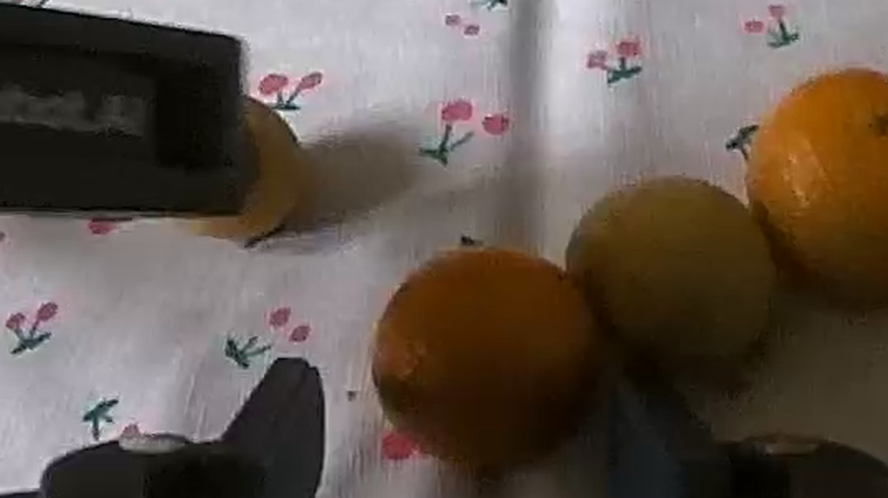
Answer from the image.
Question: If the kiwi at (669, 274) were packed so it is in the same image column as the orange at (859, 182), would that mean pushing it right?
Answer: Yes

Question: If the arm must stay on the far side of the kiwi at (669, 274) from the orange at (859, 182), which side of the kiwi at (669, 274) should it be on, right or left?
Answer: Left

